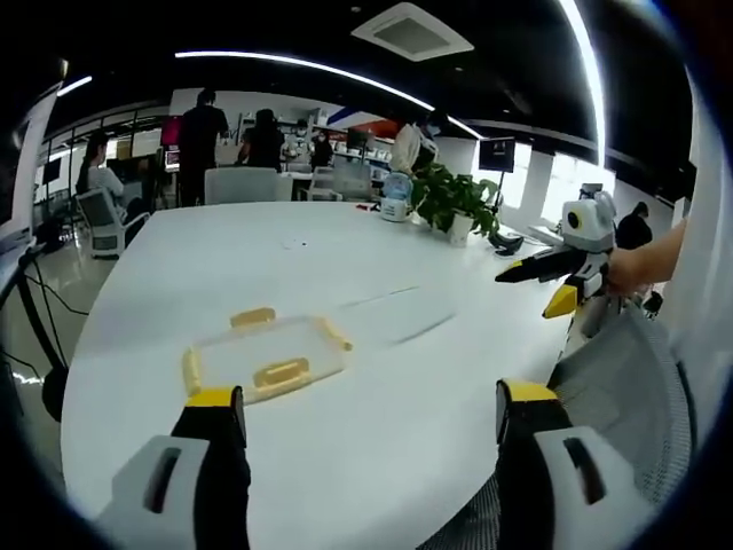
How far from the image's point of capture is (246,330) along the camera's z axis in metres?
0.273

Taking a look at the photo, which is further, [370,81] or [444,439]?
[370,81]

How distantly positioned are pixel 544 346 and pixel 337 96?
5386 mm

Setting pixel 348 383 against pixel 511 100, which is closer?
pixel 348 383

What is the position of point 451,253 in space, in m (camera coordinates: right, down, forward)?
(0.260, -0.068, 0.755)

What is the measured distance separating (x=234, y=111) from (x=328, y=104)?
6.632 feet

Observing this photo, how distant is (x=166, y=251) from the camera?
0.431 meters

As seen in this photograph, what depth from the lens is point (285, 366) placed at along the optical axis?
211 millimetres

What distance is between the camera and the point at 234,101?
10.410ft

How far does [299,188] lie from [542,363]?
3.187 meters

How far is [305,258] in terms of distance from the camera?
525 millimetres

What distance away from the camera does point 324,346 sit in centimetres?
29.0

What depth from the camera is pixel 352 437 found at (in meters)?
0.187

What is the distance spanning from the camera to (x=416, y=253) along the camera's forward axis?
683 millimetres

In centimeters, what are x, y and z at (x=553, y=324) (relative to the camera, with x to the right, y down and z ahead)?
(41.8, 11.5, 43.1)

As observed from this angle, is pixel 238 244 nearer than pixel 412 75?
Yes

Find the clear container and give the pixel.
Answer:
(266, 355)

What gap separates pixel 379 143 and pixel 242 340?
538.8cm
